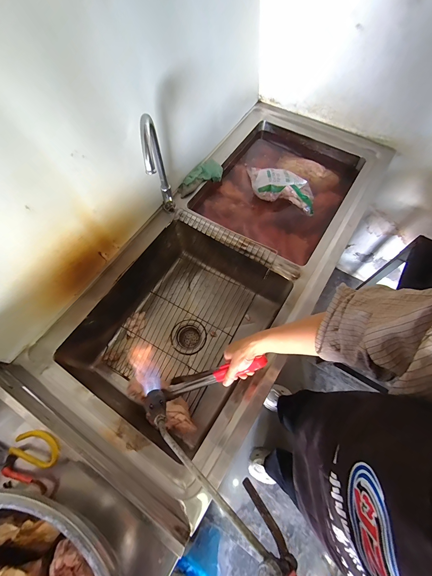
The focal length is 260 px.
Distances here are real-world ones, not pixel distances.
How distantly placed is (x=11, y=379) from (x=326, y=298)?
1.506 metres

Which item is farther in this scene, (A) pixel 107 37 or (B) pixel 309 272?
(B) pixel 309 272

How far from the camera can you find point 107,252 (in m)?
0.697

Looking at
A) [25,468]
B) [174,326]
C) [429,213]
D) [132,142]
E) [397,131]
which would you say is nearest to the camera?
[25,468]

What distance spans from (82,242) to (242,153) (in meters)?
0.670

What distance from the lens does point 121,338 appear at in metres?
0.815

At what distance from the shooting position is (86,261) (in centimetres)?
65.6

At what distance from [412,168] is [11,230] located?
128.9cm

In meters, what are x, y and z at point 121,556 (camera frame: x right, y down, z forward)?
(-0.162, 0.461, 0.443)

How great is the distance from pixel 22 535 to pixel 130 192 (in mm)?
684

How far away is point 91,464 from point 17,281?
395 millimetres

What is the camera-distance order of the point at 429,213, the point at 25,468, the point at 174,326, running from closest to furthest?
the point at 25,468
the point at 174,326
the point at 429,213

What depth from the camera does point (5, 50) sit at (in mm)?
381

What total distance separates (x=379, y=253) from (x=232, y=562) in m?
1.572

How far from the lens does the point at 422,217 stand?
112.5 cm

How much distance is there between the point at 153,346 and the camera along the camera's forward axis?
2.474 ft

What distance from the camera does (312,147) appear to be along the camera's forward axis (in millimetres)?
978

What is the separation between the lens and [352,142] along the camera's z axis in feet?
3.164

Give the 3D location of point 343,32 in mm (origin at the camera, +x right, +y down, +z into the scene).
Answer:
(378, -755, 759)

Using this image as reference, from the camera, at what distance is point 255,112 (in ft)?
3.247

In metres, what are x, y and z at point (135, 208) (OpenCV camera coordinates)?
(-0.217, -0.215, 0.695)

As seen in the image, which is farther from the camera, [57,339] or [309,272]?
[309,272]

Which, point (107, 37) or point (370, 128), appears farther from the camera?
point (370, 128)
